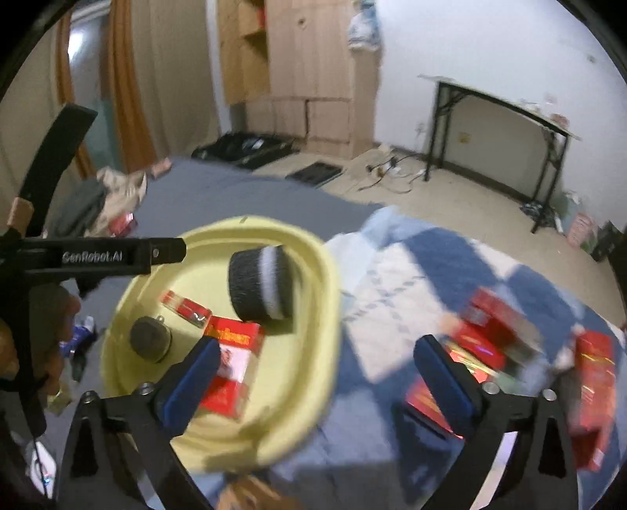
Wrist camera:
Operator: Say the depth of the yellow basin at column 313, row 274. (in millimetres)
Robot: About 232 mm.
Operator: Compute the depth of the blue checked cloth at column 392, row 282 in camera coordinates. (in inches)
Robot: The blue checked cloth at column 392, row 282 sits about 9.8 in away.
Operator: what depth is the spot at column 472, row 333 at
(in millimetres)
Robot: The spot at column 472, row 333 sits about 175 mm away.
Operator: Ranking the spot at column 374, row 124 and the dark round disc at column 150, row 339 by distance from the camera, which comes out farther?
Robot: That would be the spot at column 374, row 124.
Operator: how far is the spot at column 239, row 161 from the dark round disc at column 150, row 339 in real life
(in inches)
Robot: Close to 56.2 in.
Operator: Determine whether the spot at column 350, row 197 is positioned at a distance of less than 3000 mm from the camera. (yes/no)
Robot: yes
